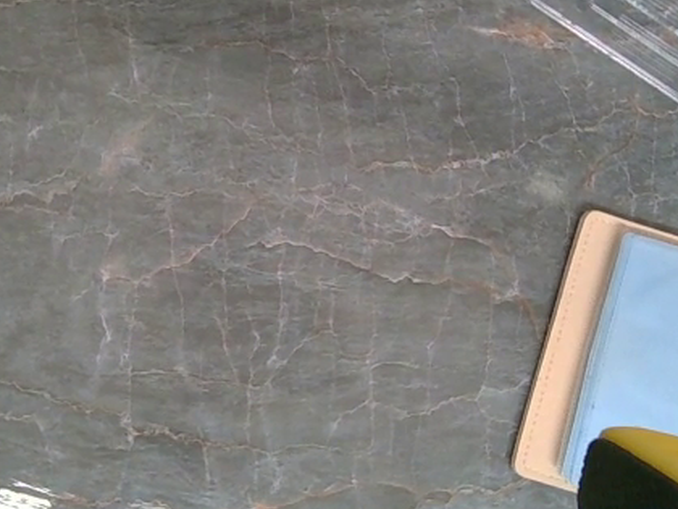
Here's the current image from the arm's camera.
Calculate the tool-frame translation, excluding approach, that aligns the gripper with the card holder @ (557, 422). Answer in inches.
Right 4 inches; down 4 inches.
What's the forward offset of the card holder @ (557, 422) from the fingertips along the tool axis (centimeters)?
11 centimeters.
